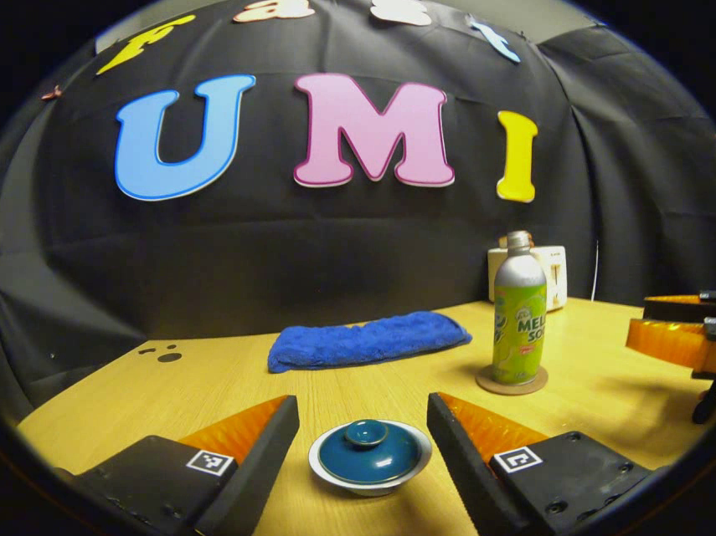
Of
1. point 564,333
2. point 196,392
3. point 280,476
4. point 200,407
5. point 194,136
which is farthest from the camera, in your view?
point 194,136

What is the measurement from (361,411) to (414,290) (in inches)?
16.13

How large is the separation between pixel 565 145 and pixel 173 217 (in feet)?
3.629

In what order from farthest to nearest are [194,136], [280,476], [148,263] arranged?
1. [148,263]
2. [194,136]
3. [280,476]

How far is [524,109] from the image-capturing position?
541 millimetres

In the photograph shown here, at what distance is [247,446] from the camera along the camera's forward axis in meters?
0.078

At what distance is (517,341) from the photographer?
234 mm

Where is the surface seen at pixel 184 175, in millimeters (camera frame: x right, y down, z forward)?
(-350, -219, 432)

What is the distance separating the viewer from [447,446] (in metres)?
0.092

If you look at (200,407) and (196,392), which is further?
(196,392)

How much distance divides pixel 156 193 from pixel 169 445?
0.561 metres

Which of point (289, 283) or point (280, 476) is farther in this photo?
point (289, 283)

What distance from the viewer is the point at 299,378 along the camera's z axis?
0.359m

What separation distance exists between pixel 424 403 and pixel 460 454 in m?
0.198

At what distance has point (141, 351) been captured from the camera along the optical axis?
1.459ft

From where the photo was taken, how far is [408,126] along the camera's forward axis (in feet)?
1.727

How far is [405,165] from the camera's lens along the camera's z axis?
0.544 m

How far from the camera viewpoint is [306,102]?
18.53 inches

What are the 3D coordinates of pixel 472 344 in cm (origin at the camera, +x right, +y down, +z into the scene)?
(19.5, 14.5, 40.8)

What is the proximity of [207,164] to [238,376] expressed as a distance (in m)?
0.456

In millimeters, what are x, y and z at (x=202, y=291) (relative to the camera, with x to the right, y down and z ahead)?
(-336, 53, 507)

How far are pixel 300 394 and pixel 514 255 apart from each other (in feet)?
1.044

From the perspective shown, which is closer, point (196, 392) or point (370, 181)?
point (196, 392)
